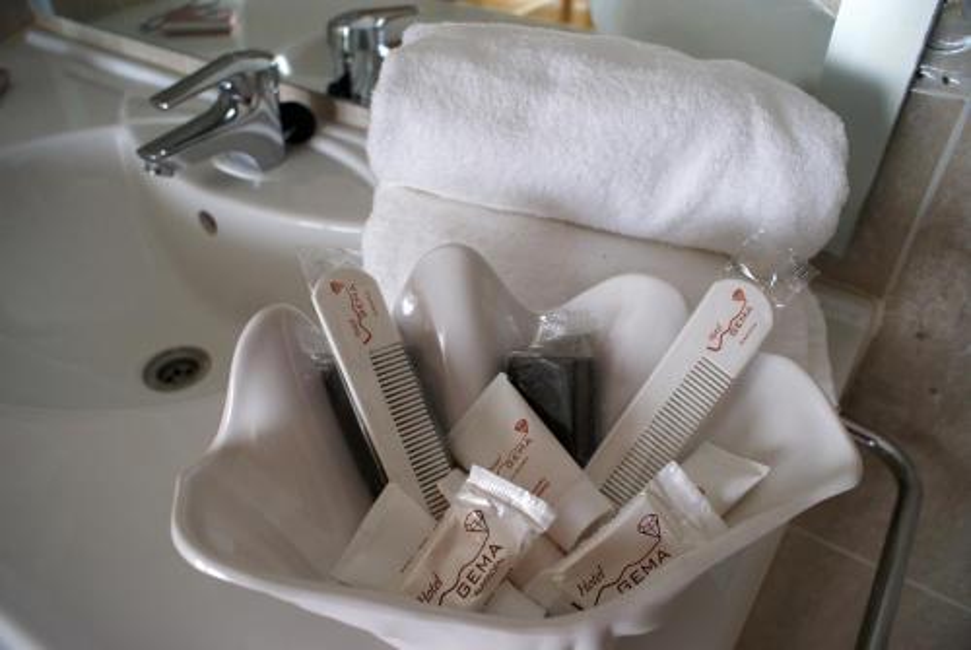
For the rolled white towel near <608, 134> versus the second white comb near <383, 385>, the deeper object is the rolled white towel.
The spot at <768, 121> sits 0.47 m from the camera.
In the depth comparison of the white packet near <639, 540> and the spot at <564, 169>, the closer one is the white packet near <639, 540>.
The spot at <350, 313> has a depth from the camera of 0.39 m.
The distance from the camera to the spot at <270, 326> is 0.40 m.
